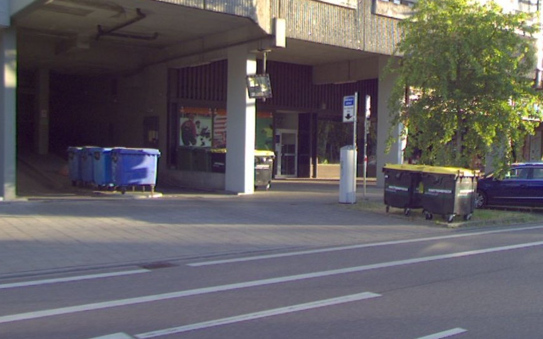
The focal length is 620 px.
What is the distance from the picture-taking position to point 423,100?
1639 centimetres

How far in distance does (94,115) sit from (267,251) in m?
22.7

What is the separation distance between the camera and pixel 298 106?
28.4 meters

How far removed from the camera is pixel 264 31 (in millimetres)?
19024

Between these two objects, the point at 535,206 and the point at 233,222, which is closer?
the point at 233,222

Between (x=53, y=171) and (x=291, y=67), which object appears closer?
(x=53, y=171)

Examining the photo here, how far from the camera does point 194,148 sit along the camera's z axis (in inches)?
944

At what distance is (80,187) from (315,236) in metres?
10.9

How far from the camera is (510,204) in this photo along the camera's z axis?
20.1m

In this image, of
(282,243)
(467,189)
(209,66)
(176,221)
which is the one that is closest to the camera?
(282,243)

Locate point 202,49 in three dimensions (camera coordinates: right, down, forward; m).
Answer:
(-2.41, -4.11, 22.30)

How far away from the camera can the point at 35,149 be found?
91.4 ft

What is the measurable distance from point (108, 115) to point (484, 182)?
18240 millimetres

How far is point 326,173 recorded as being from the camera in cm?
2959

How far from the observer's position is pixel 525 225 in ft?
49.6

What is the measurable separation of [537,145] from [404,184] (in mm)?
28019

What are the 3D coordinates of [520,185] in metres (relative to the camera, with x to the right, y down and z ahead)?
(7.57, 0.47, 18.53)

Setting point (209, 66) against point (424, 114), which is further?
point (209, 66)

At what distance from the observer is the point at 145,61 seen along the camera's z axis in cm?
2650

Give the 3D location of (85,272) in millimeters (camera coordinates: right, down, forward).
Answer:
(-2599, 1391, 8983)

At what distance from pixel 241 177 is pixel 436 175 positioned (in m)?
7.31

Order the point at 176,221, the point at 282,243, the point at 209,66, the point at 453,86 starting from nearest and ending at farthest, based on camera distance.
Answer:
the point at 282,243, the point at 176,221, the point at 453,86, the point at 209,66

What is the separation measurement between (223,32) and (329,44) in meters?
4.32
